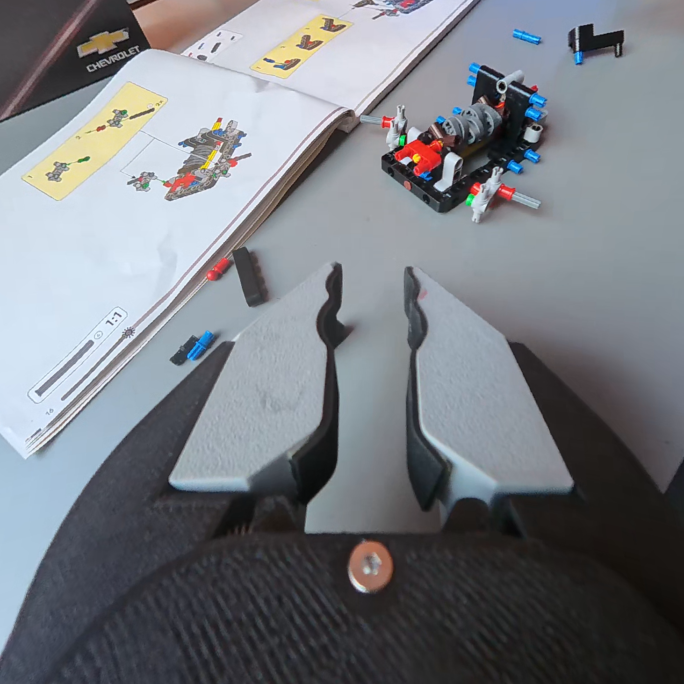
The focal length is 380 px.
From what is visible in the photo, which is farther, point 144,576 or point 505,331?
point 505,331

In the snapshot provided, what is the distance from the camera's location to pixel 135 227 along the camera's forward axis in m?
0.235

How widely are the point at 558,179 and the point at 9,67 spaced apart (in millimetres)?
410

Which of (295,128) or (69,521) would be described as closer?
(69,521)

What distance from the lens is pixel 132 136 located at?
27.2cm

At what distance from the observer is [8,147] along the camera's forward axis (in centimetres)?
29.7

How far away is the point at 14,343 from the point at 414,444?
9.10 inches

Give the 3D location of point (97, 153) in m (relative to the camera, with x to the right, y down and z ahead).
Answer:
(-0.172, -0.136, 0.273)

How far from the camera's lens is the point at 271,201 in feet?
0.746

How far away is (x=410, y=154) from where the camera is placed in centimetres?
20.6

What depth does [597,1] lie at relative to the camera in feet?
0.940

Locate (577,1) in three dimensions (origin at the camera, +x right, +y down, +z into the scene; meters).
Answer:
(0.213, -0.307, 0.290)

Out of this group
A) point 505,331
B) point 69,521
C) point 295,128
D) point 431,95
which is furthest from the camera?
point 431,95

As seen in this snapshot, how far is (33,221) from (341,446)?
247 millimetres

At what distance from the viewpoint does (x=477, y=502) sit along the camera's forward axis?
61mm

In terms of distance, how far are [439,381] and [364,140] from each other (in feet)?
0.736

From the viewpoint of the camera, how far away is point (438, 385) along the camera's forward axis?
8.2 centimetres
